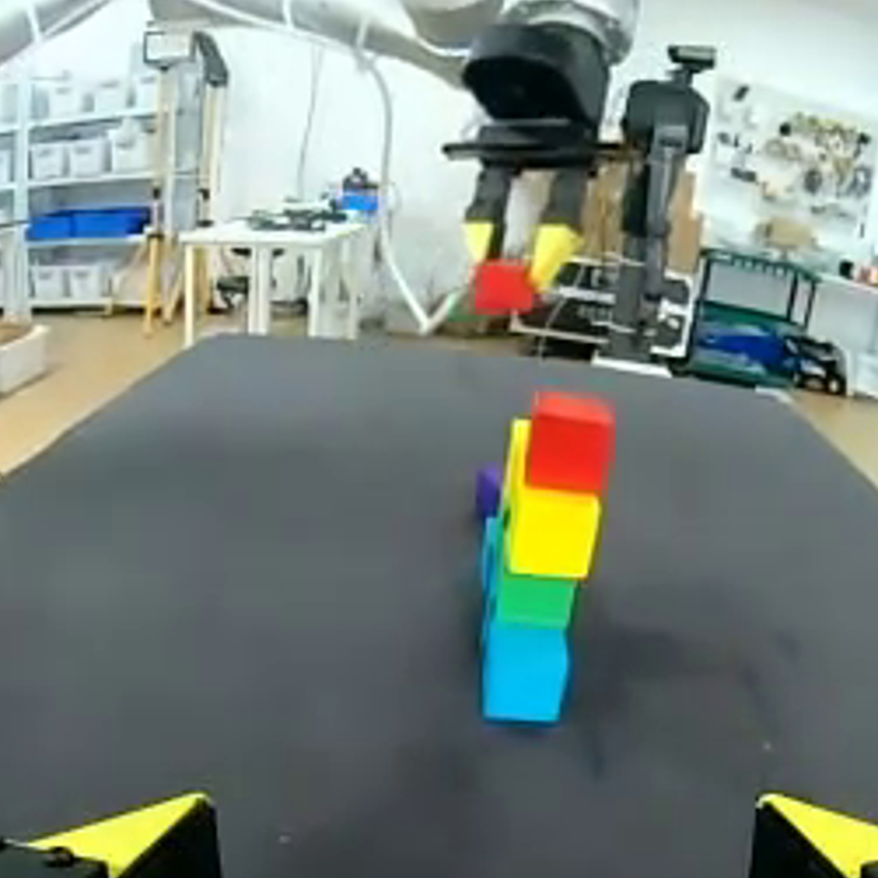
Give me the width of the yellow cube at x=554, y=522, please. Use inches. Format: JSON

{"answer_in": 1.3}

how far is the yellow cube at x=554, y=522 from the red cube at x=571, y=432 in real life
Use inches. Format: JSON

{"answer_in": 1.4}

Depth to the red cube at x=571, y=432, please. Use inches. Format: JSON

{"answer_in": 10.6}

